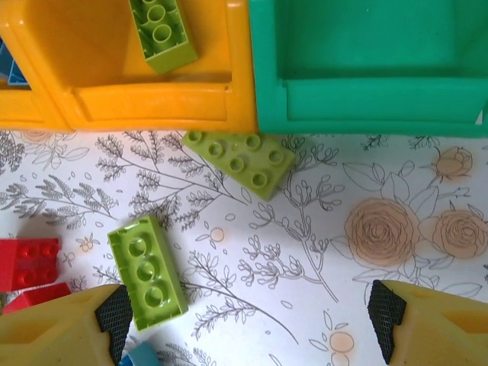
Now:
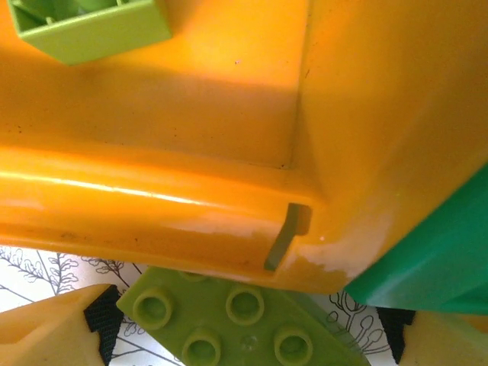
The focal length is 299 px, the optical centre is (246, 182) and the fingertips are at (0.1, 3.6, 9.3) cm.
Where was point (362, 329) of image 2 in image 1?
[301, 157]
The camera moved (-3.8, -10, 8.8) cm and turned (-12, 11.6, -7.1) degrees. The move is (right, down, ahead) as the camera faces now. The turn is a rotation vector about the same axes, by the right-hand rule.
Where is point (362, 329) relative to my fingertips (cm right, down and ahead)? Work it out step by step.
Same point in image 1: (301, 157)
Lens distortion: small
With the camera's turn undone = (301, 157) rotated by (12, -11.6, 7.1) degrees = (247, 96)
Parallax in y = 96 − 329 = -233 px
Pixels from centre = 96 − 182 = -86 px
Depth = (focal length × move down − pixels from centre × move ahead) ÷ parallax = (299 × (-10) − (-86) × 8.8) ÷ (-233) = (-2990 − (-756.8)) ÷ (-233) = -2233.2 ÷ (-233) = 9.6 cm
Right of the camera = (x − centre x) × depth ÷ focal length = (362 − 246) × 9.6 ÷ 299 = 3.7 cm
Down from the camera = (y − centre y) × depth ÷ focal length = (329 − 182) × 9.6 ÷ 299 = 4.7 cm
Offset = (right, down, depth) − fingertips = (3.7, 4.7, 9.6) − (0.1, 3.6, 9.3) = (3.6, 1.1, 0.3) cm
Is that point where the fingertips would close? maybe
